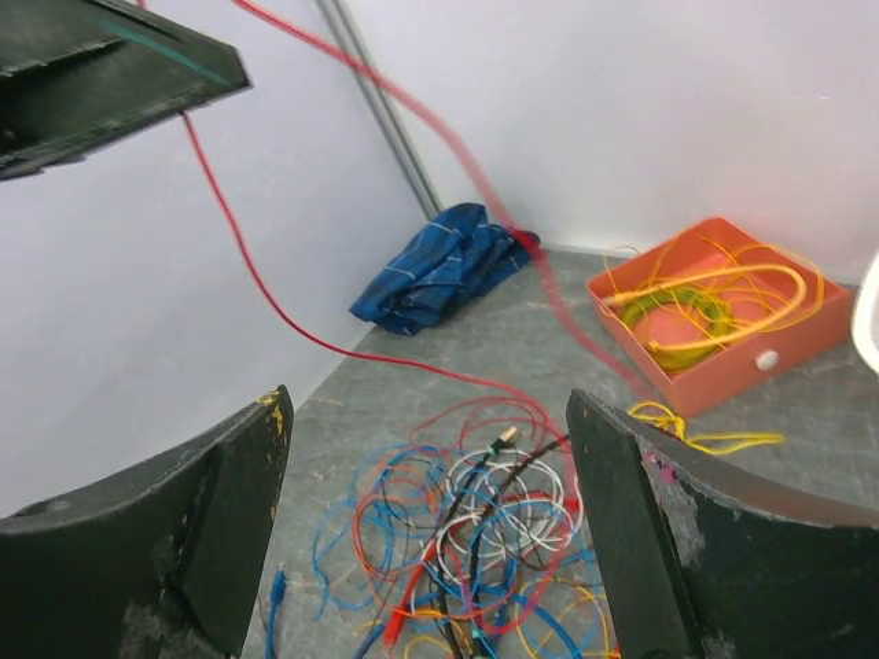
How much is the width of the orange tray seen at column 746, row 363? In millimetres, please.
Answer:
around 193 millimetres
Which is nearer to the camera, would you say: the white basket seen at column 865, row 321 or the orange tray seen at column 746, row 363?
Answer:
the white basket
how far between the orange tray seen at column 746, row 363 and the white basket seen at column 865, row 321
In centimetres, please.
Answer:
around 10.0 centimetres
